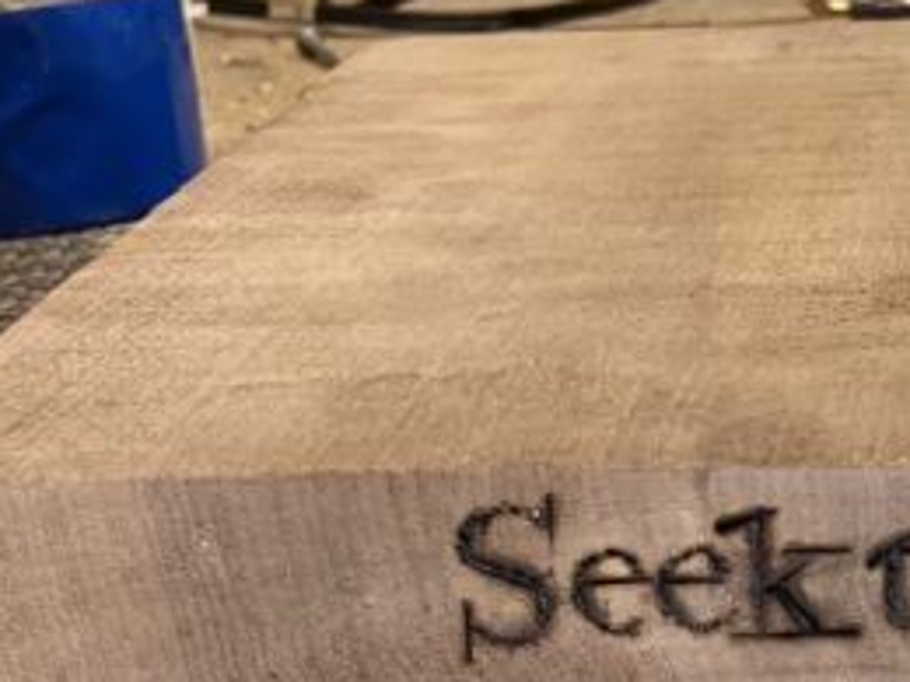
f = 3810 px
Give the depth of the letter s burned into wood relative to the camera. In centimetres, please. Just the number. 57.0
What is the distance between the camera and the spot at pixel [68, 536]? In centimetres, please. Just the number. 57.0
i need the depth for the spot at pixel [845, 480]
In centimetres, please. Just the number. 56.8
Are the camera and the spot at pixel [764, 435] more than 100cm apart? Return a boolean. False
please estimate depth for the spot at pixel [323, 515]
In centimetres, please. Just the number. 56.9
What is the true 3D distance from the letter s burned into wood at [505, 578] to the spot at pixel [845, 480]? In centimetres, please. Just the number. 5.3
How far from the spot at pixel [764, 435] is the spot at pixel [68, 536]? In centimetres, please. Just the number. 10.5
